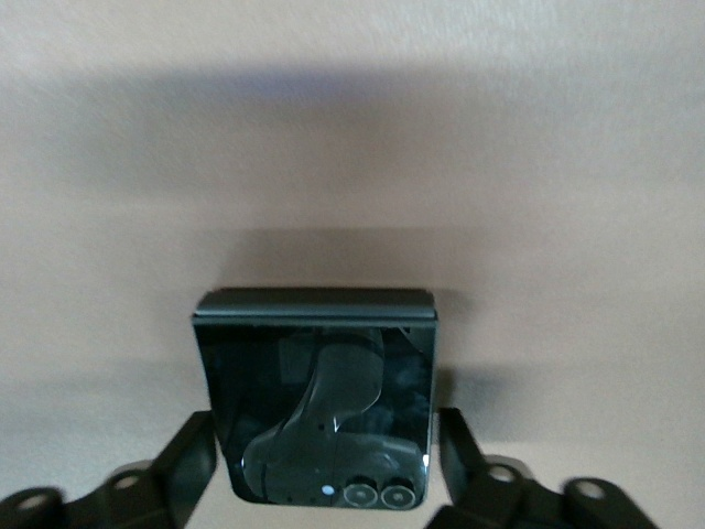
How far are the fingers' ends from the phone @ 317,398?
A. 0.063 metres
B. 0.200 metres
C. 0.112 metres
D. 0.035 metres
D
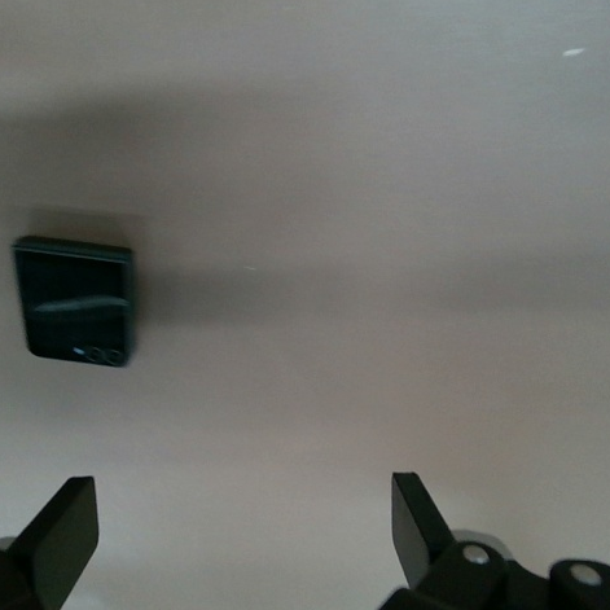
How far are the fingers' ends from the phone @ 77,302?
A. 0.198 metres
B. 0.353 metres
A
